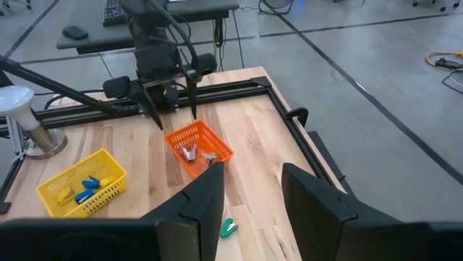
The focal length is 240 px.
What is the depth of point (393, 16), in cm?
370.4
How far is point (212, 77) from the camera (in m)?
0.883
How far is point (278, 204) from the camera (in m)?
0.527
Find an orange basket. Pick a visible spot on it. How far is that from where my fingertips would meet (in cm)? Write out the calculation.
Where the fingertips would meet: pixel (254, 171), depth ≈ 10.9 cm
Orange basket: pixel (197, 133), depth ≈ 64.8 cm
Forward = object depth − fingertip depth = 64.8 − 10.9 = 53.9 cm
Right of the fingertips ≈ -10.6 cm
Down from the fingertips ≈ -1.2 cm
Straight-line distance = √(forward² + right² + down²) = √(53.9² + (-10.6)² + (-1.2)²) = 54.9 cm
